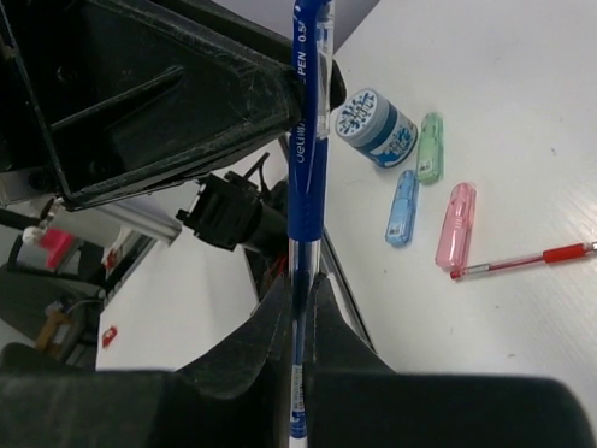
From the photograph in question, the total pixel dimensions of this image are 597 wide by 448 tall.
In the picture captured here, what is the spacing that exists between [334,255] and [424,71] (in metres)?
0.250

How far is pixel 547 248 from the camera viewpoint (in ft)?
1.199

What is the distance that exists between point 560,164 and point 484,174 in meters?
0.071

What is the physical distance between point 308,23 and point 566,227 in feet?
1.093

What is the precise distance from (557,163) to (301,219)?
13.55 inches

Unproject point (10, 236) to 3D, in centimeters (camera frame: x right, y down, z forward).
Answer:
(-153.5, 6.8, 257.5)

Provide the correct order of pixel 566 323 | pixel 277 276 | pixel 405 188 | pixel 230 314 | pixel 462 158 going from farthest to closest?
pixel 230 314
pixel 277 276
pixel 405 188
pixel 462 158
pixel 566 323

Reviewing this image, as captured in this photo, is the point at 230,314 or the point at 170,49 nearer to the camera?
the point at 170,49

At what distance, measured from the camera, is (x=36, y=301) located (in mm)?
2577

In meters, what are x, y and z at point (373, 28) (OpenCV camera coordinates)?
(0.112, -0.291, 0.696)

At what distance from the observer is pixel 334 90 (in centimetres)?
12.4

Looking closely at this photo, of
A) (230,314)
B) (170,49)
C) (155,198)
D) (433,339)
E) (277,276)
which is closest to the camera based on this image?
(170,49)

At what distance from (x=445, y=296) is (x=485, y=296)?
0.039 m

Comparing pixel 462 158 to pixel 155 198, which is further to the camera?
pixel 155 198

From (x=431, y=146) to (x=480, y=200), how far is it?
0.296 feet

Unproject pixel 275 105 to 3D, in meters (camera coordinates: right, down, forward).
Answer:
(-0.005, -0.028, 0.111)

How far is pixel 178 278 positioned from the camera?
853 millimetres

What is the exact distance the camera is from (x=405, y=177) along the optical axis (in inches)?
19.95

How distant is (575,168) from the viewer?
374 mm

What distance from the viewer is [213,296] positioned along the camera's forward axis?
734mm

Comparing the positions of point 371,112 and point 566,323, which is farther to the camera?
point 371,112

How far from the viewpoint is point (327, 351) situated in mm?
86

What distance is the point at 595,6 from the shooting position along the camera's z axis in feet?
1.375
